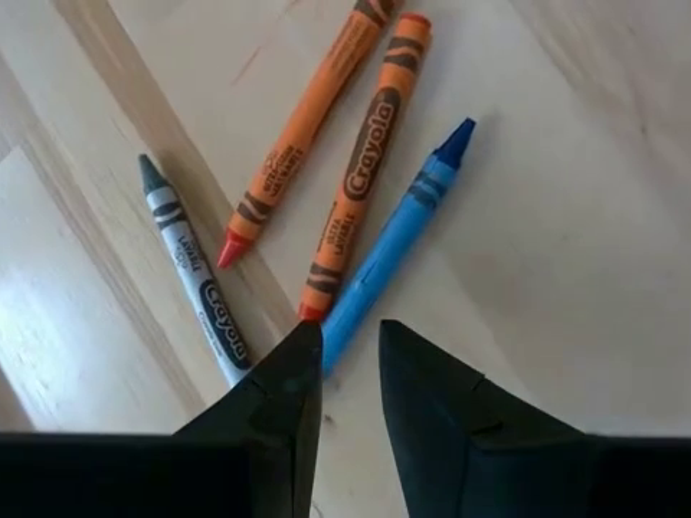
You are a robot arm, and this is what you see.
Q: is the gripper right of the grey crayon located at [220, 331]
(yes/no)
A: yes
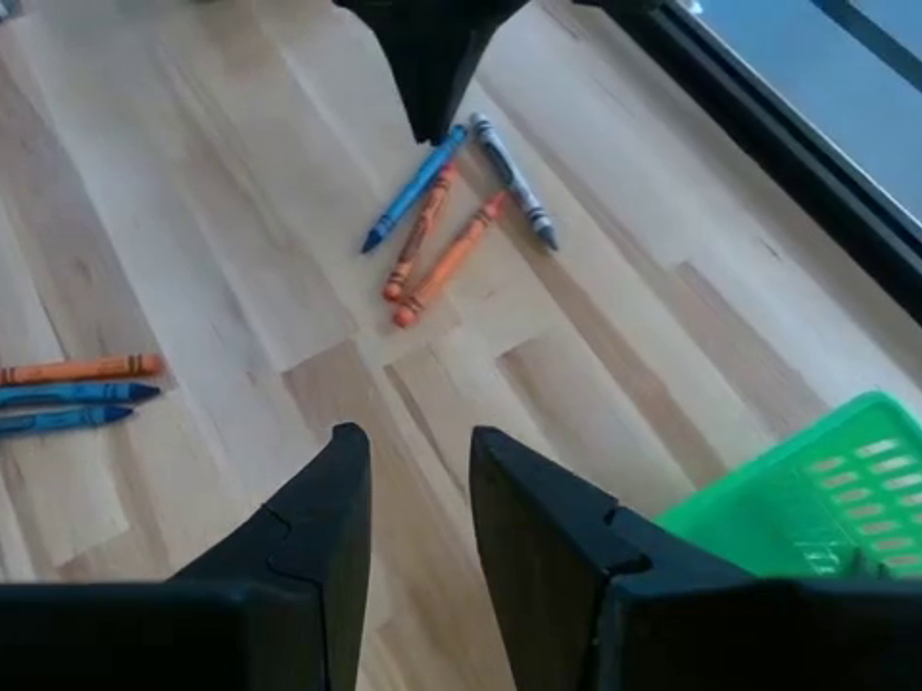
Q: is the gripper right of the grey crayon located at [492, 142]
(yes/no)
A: no
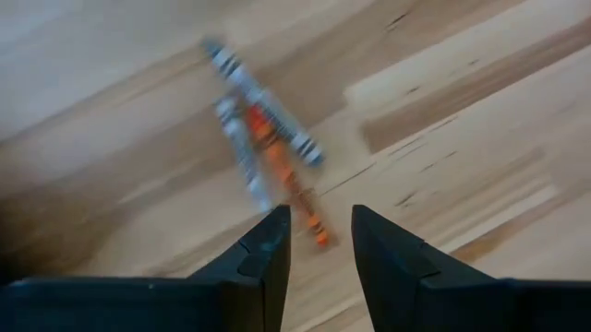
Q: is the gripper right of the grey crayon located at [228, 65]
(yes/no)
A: yes
